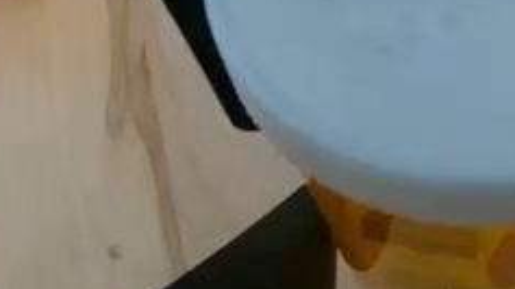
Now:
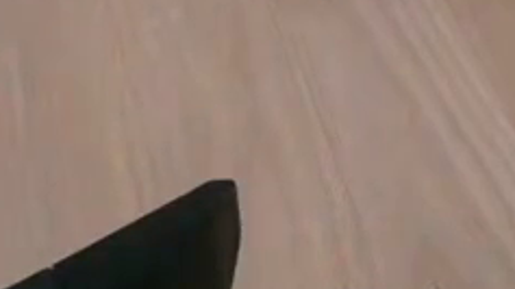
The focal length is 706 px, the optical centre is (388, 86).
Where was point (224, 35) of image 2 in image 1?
out of view
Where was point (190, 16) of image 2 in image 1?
out of view
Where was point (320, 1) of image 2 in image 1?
out of view
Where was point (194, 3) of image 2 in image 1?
out of view
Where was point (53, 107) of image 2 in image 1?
hidden
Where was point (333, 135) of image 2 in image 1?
out of view
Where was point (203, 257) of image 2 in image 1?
on the gripper
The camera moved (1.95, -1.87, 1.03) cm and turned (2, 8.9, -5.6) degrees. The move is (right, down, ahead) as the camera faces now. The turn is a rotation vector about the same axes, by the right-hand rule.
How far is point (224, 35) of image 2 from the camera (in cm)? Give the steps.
Same point in image 1: out of view, so can't triangulate
Depth: about 19.3 cm
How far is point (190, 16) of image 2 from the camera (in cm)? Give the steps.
Same point in image 1: out of view, so can't triangulate
Depth: about 19.6 cm
